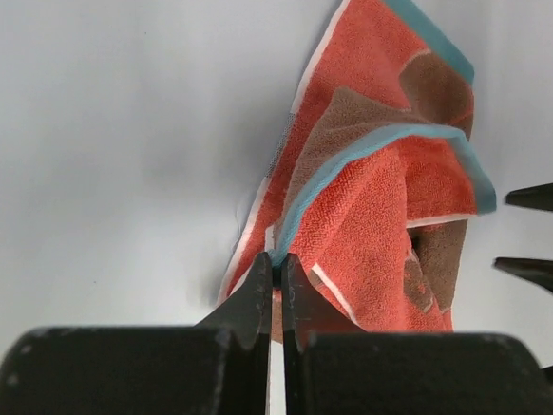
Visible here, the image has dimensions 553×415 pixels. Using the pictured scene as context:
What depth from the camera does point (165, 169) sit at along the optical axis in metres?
0.22

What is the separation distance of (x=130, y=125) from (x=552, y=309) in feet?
1.42

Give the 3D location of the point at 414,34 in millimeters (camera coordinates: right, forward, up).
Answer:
(93, 251, 117)

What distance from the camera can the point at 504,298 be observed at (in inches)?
13.59

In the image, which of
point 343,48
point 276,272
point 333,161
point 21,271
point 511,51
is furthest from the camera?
point 511,51

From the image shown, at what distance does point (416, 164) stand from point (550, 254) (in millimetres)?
238

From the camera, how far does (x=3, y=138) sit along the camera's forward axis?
187 mm

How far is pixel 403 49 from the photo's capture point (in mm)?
247

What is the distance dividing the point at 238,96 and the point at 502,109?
22.8cm

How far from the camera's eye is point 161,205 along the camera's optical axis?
219 mm

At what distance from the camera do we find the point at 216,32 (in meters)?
0.22

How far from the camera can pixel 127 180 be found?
0.21 meters

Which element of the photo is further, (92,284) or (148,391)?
(92,284)

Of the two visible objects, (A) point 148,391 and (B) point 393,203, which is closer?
(A) point 148,391

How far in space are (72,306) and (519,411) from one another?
0.23 m

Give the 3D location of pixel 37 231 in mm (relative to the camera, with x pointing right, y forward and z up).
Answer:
(-128, 197, -13)

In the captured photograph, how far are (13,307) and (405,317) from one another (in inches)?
9.14

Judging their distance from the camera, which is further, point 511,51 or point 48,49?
point 511,51

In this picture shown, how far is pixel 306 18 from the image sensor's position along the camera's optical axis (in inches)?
9.35

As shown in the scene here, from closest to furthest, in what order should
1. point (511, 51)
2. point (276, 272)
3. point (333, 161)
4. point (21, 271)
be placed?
point (276, 272) < point (333, 161) < point (21, 271) < point (511, 51)

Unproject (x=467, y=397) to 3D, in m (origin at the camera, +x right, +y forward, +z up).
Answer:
(0.016, 0.030, -0.016)

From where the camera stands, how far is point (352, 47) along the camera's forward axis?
0.23 m

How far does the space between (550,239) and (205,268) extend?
13.32 inches
